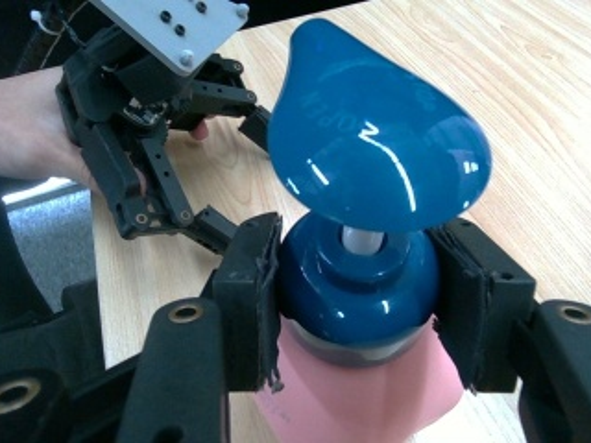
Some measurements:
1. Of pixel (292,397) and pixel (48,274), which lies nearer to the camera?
Pixel (292,397).
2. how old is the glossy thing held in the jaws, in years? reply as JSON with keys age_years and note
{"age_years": null, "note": "can't tell its age from a photo"}
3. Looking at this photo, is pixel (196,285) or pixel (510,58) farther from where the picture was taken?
Pixel (510,58).
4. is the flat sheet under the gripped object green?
No, the sheet under it is pink.
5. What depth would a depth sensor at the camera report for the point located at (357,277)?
7.4 centimeters.
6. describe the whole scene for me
Black gripper jaws hold a glossy blue object with a rounded base and a teardrop-shaped top, over a pink sheet on a light wood-grain table. At the upper left, a person's hand is at a second black jointed gripper with a pale plate on top.
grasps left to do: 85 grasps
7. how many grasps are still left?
There are 85 grasps left to do.
